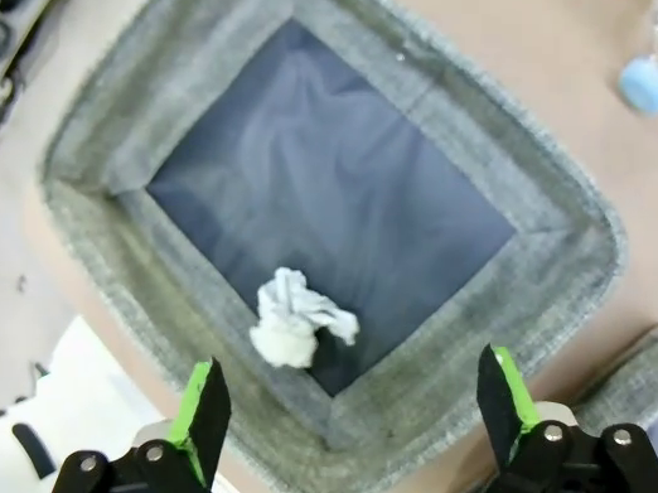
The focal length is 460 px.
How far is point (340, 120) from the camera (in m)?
0.28
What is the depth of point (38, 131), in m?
1.45
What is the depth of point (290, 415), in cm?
29.1
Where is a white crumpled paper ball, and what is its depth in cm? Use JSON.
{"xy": [296, 318], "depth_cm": 27.2}
